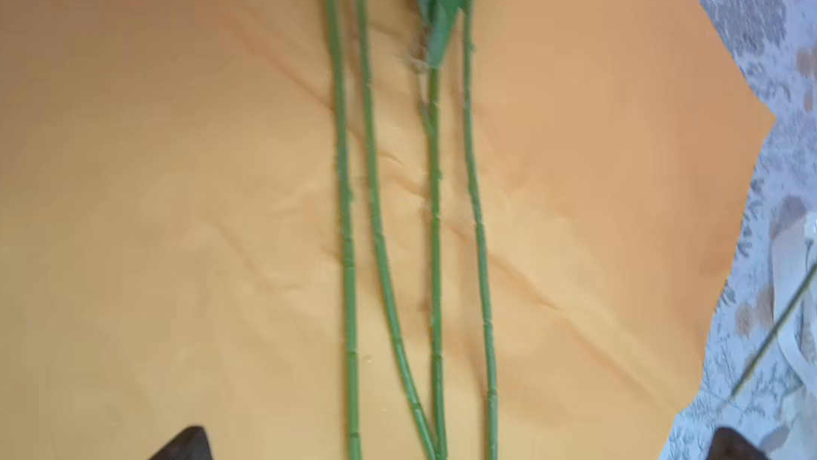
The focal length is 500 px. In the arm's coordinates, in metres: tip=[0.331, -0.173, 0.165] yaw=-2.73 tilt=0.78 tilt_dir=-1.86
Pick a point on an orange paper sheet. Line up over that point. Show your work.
Orange paper sheet: at (50, 208)
Spot straight below the gripper: (269, 320)
Error right in the image: about -0.078 m
Error up in the image: about 0.045 m
Image right, in the arm's axes = (cos(yaw), sin(yaw)) = (cos(-2.73), sin(-2.73)) = (-0.916, -0.400)
Image up, in the arm's axes = (-sin(yaw), cos(yaw)) = (0.400, -0.916)
Move = error right * image right + error up * image up = -0.078 * (-0.916, -0.400) + 0.045 * (0.400, -0.916) = (0.089, -0.010) m
New position = tip + move = (0.331, -0.173) + (0.089, -0.010) = (0.420, -0.183) m
Length of the move = sqrt(0.089^2 + (-0.010)^2) = 0.090 m
Lined up already (within 0.02 m)? 0.090 >= 0.02, so no
